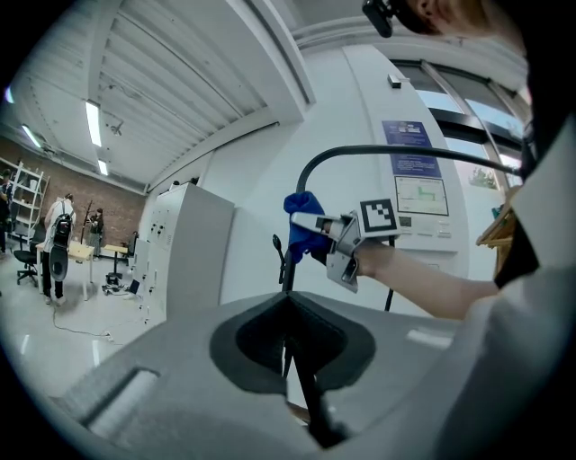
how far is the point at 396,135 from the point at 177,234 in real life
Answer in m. It comes to 1.473 m.
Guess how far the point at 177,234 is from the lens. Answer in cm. Estimated at 67.2 cm.
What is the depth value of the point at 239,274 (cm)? The point at 239,274 sits about 92.0 cm away.
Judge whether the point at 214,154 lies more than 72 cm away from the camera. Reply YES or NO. YES
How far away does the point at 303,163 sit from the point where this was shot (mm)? Close to 887 mm.
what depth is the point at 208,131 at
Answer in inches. That's 57.7 in.
